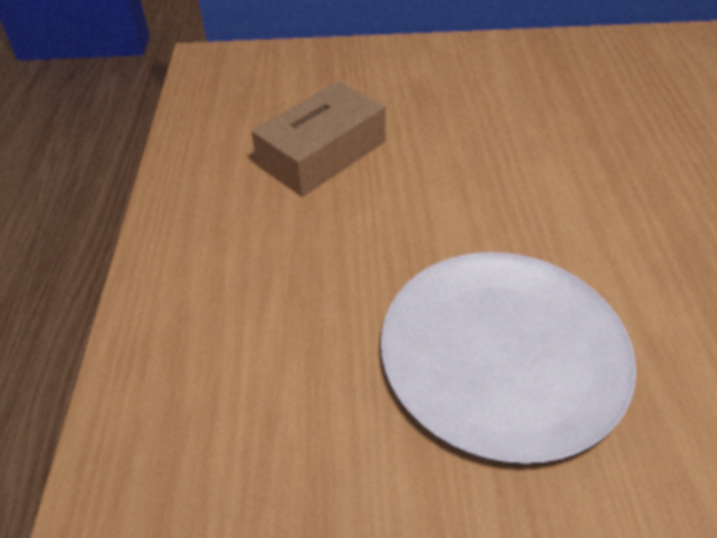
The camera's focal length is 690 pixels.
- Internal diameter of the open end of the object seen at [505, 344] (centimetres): 20.6
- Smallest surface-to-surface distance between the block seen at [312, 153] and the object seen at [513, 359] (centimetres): 17.1
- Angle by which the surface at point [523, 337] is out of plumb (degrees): 90
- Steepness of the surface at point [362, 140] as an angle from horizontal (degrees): 90
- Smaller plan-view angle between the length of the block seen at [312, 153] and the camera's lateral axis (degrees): 45
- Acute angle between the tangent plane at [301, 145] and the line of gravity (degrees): 90
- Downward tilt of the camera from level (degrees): 49
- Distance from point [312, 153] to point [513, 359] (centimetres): 29.0
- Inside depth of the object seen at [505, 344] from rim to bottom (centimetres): 1.4
